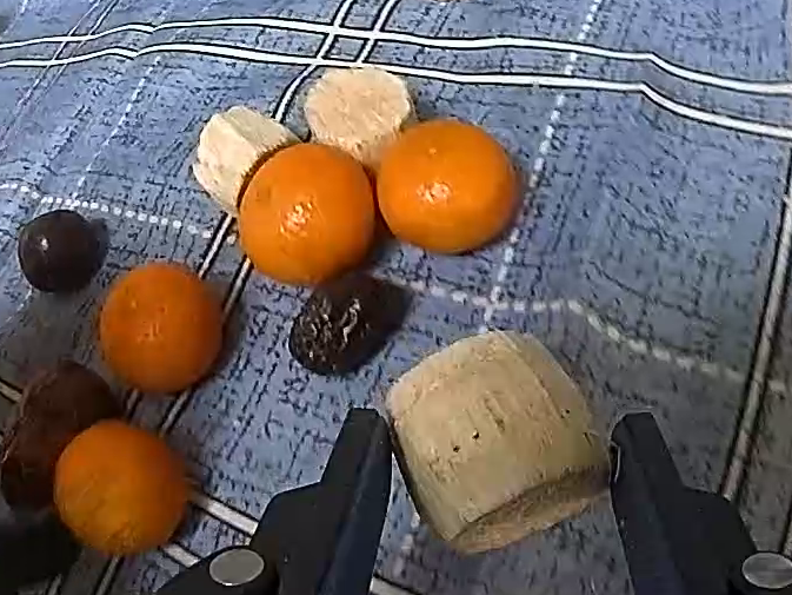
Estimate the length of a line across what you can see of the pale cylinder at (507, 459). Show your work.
Real span ≈ 3.6 cm
Edge pixels: (458, 342), (538, 533)
Span in pixels = √((538 − 458)² + (533 − 342)²) = 207 px
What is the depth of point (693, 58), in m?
0.204
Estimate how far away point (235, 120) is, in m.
0.192
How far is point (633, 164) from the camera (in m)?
0.184
